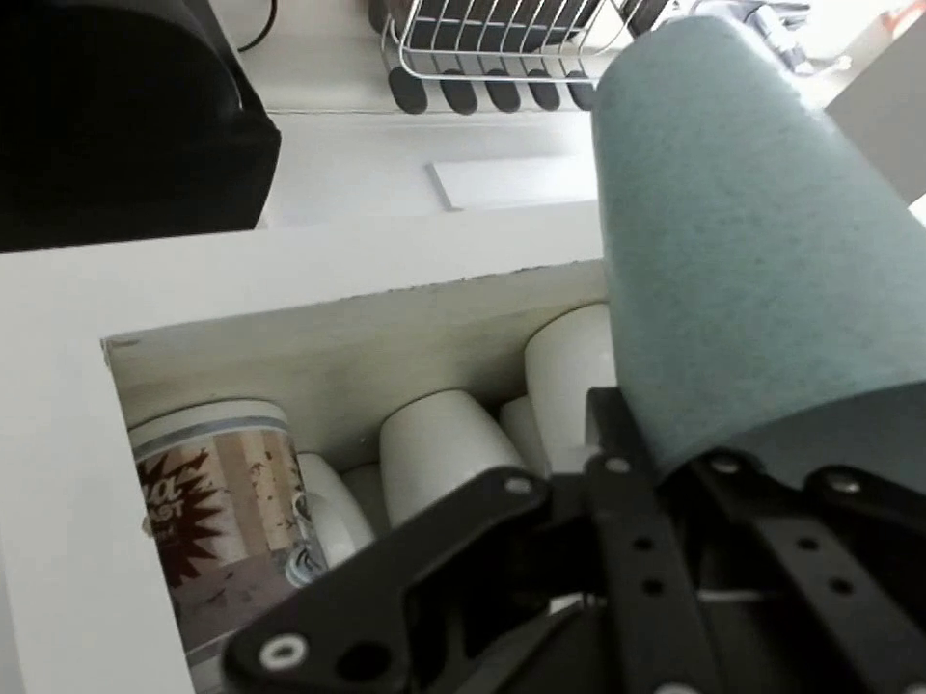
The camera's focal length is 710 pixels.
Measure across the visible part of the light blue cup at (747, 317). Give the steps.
Actual size ≈ 7.0 cm
Opposite edges: (634, 415), (894, 191)
Size in pixels = √((894 − 634)² + (415 − 191)²) = 343 px
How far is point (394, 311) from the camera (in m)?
0.325
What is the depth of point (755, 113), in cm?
16.1
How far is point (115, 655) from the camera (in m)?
0.205
